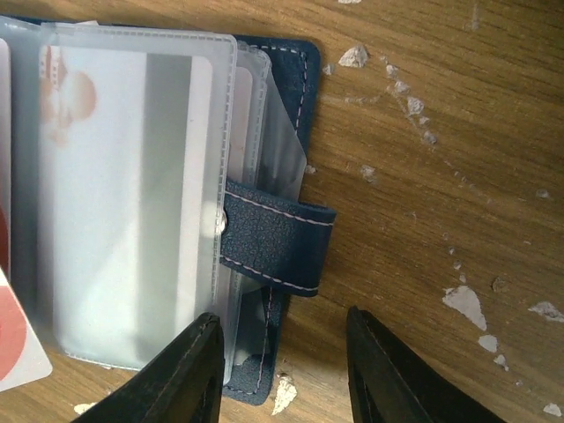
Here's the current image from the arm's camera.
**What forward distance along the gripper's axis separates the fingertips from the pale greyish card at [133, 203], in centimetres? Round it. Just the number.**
1

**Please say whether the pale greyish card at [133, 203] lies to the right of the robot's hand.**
No

